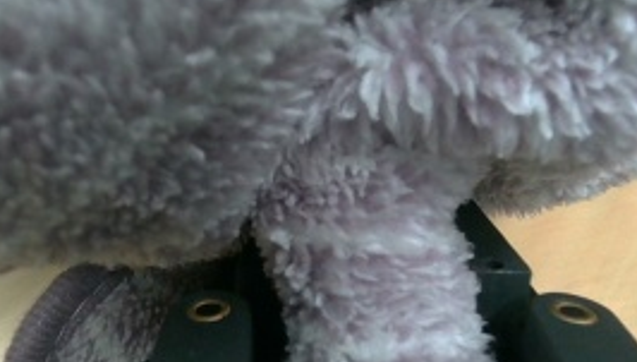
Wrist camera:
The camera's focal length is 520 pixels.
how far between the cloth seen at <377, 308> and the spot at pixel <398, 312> About 3 mm.
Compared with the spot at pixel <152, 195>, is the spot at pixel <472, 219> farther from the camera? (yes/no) Yes.
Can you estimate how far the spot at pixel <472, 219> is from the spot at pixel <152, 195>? About 53 mm.
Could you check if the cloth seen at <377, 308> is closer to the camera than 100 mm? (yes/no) Yes.
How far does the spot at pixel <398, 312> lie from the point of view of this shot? About 67 mm.
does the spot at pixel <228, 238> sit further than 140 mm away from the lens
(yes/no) No.
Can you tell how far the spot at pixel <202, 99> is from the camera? About 62 mm.
